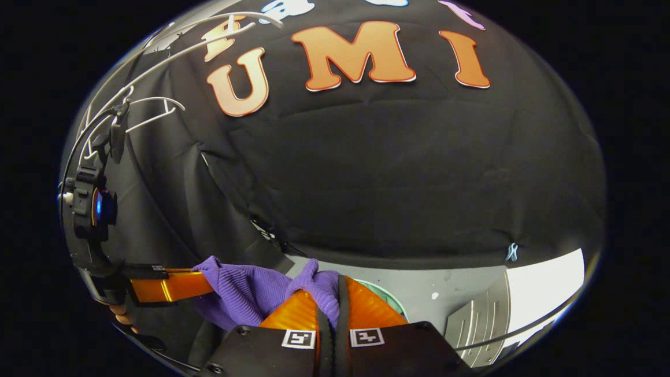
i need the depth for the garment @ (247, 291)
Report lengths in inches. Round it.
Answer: 4in
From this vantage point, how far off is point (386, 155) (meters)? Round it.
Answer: 0.64m
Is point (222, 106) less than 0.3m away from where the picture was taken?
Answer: no
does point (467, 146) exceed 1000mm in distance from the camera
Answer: no
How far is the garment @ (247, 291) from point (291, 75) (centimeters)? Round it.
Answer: 71cm
